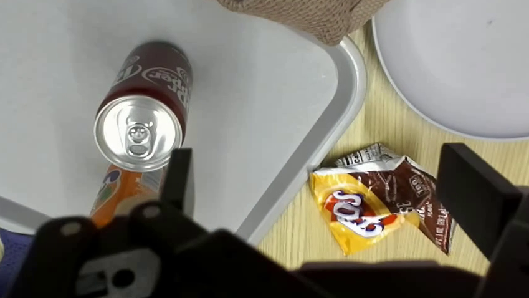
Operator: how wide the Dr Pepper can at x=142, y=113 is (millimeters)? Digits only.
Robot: 49
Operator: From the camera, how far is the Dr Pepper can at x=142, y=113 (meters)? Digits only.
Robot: 0.269
